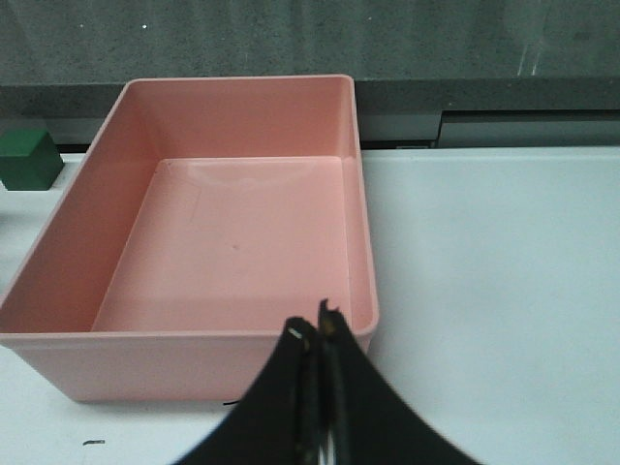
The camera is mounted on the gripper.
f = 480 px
<question>The surface at (226, 73) — depth (cm)?</question>
<answer>around 54.3 cm</answer>
<question>The surface at (441, 296) and the surface at (104, 345): which is further from the camera?</question>
<answer>the surface at (441, 296)</answer>
<question>Check: the surface at (279, 176) nearer than 100 cm to camera?</question>
<answer>yes</answer>
